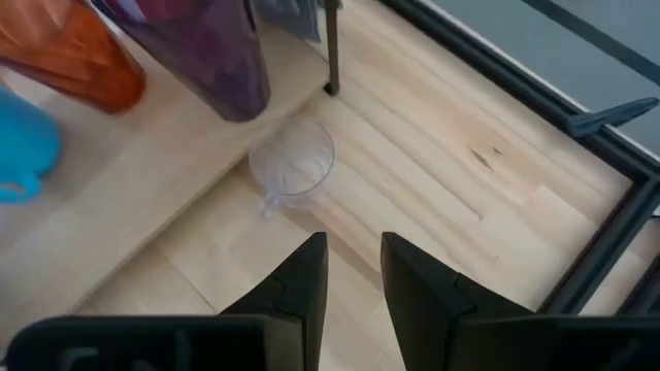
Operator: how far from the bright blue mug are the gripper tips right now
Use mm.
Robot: 351mm
